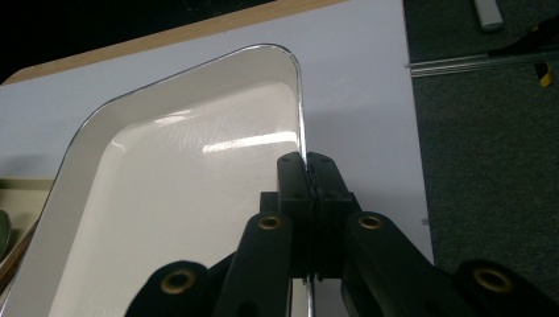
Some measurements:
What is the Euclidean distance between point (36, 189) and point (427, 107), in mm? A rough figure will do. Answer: 1075 millimetres.
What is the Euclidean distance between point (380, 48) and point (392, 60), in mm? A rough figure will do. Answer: 20 millimetres.
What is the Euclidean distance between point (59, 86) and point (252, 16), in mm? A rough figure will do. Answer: 307 millimetres.
